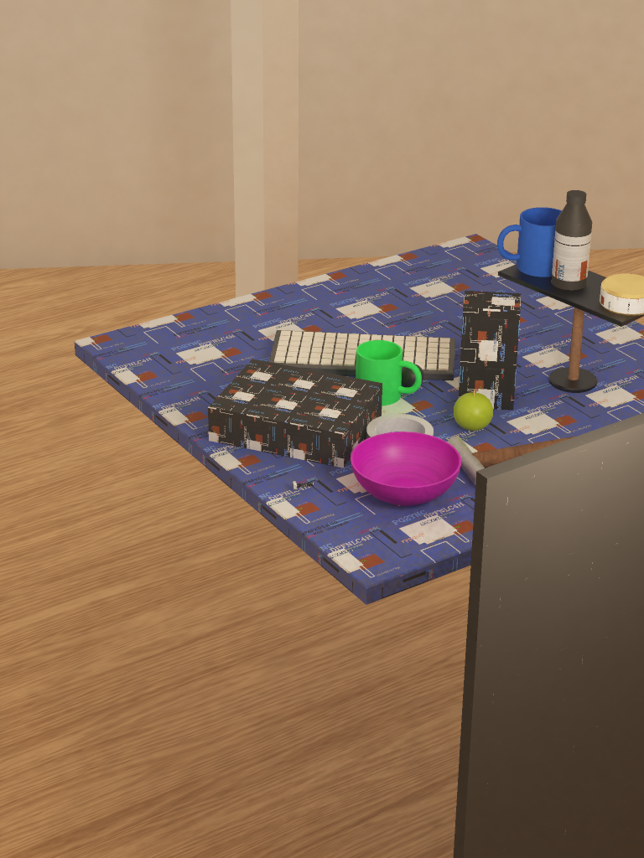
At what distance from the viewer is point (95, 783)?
10.094 feet

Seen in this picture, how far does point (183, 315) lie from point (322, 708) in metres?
0.778

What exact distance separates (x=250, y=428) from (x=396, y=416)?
0.229 meters

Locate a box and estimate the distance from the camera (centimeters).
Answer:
(295, 412), 263.7 centimeters

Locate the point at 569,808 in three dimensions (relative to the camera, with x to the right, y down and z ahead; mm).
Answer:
(334, 513, 2390)

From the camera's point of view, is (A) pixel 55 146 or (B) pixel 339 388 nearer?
(B) pixel 339 388

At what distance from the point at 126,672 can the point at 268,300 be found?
0.778m

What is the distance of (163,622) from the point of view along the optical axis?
3494mm

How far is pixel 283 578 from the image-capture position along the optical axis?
11.907 ft

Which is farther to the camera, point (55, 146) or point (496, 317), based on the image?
point (55, 146)

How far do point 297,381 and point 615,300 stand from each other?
1.632 ft

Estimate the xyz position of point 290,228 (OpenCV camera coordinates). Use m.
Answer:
(-0.071, -0.452, 3.989)

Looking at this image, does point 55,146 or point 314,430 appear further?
point 55,146

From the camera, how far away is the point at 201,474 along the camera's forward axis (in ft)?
13.075

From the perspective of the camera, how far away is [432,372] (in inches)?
112.27

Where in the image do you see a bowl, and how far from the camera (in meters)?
(405,467), 2.596 meters

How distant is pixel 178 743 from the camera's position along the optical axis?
3172 millimetres

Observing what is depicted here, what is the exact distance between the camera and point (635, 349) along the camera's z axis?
9.703 ft

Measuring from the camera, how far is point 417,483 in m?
2.571
